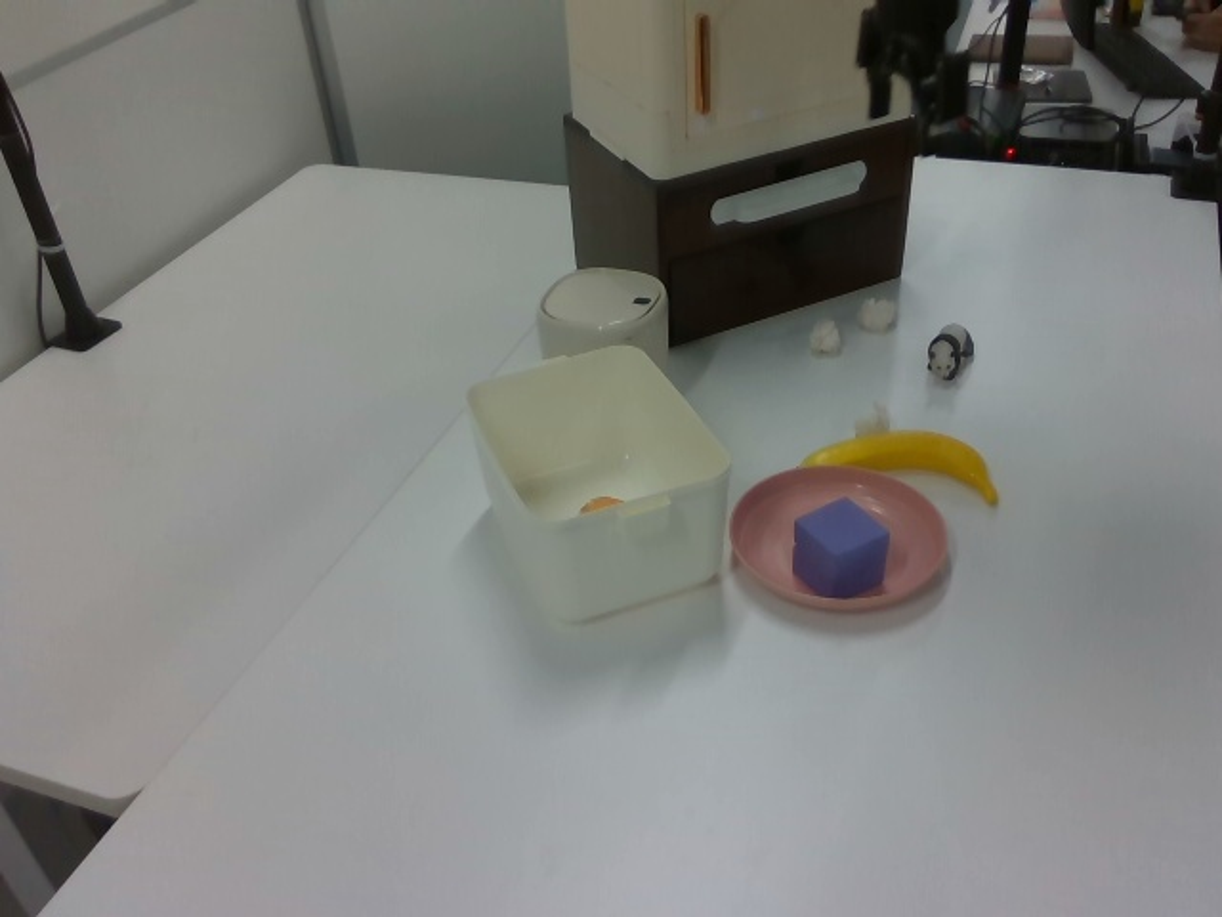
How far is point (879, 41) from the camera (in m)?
1.14
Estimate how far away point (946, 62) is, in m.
1.02
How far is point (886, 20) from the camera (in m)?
1.04
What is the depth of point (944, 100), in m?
1.04
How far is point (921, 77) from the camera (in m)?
1.07
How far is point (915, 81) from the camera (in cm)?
106.4
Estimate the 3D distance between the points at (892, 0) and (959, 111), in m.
0.12
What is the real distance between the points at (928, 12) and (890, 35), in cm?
6.9
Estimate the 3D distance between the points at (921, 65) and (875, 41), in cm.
9.3
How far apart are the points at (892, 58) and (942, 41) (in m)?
0.06
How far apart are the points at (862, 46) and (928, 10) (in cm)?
12.3
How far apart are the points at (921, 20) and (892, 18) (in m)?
0.03
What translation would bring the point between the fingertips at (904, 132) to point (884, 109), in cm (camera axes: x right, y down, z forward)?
-1.2, -3.1, 2.8
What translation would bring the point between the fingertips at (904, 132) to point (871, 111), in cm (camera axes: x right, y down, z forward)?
-2.7, -2.8, 2.4
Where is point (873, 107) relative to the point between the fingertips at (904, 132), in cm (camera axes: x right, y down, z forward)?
-2.5, -3.1, 2.2
